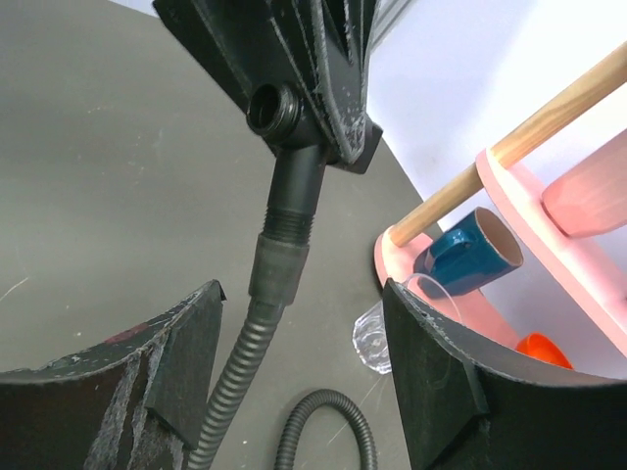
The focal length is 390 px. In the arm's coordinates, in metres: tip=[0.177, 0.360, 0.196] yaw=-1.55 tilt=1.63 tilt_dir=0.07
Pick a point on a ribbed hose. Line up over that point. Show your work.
Ribbed hose: at (240, 369)
Spot straight below the gripper: (292, 299)
Error right in the picture ~ -0.006 m
Error up in the picture ~ -0.022 m
Picture right, in the arm's axes = (cos(yaw), sin(yaw)) = (cos(-1.55), sin(-1.55)) = (0.021, -1.000)
Picture up, in the arm's axes = (-sin(yaw), cos(yaw)) = (1.000, 0.021)
Move = error right * picture right + error up * picture up = -0.006 * (0.021, -1.000) + (-0.022) * (1.000, 0.021) = (-0.022, 0.006) m
Goal = tip + move = (0.177, 0.360) + (-0.022, 0.006) = (0.155, 0.366) m
Length of the move = sqrt((-0.022)**2 + 0.006**2) = 0.023 m
Already lined up (within 0.02 m)? 0.023 >= 0.02, so no
